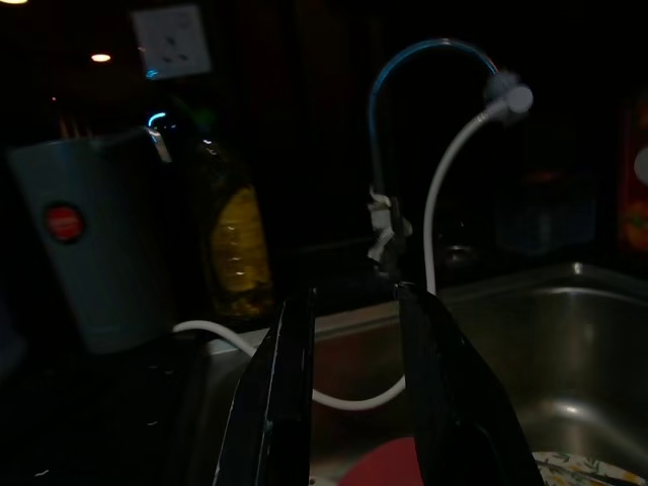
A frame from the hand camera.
**Pixel (487, 91) and pixel (32, 218): distance, in millimetres? Number only.**
543

**How far are pixel (53, 193) and pixel (119, 188) from each other, in millimetres? Number only.**
64

**Guess how far pixel (32, 218) is from the lens. Measure in millimetres. Number only.**
450

